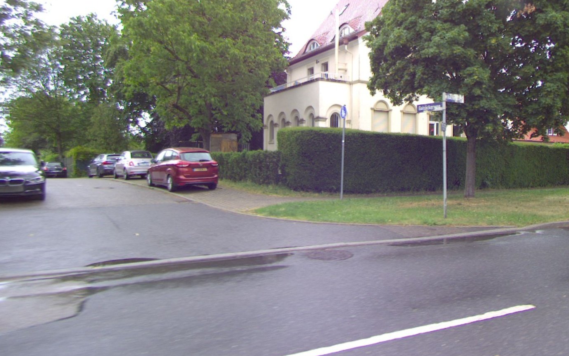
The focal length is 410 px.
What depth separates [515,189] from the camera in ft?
55.0

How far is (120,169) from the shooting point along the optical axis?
72.9 feet

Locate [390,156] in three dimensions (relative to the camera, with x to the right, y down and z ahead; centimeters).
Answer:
(436, -85, 1630)

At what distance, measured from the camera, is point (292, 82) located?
91.2 ft

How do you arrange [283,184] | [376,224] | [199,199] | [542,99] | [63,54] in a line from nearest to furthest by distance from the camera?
1. [376,224]
2. [542,99]
3. [199,199]
4. [283,184]
5. [63,54]

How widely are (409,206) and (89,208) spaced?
895cm

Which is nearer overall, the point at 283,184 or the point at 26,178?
the point at 26,178

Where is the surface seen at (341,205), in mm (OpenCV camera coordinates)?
(1666, 772, 11622)

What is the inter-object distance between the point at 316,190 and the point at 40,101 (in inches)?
1478

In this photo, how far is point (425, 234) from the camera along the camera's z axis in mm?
8115

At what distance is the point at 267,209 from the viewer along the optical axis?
1135 cm

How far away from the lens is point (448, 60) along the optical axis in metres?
10.6

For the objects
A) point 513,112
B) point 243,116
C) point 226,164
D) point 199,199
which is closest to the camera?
point 513,112

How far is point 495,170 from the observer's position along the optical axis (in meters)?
19.2

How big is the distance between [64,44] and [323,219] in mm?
11452

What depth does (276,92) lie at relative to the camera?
2950cm

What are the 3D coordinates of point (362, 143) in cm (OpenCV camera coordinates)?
(308, -131, 1575)

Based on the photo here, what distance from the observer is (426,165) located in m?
17.2

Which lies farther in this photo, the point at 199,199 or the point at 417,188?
the point at 417,188

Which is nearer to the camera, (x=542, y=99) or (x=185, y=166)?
(x=542, y=99)

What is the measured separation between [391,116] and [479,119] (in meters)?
15.5

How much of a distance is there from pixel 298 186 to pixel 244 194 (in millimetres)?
2109

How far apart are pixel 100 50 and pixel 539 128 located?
41.7m
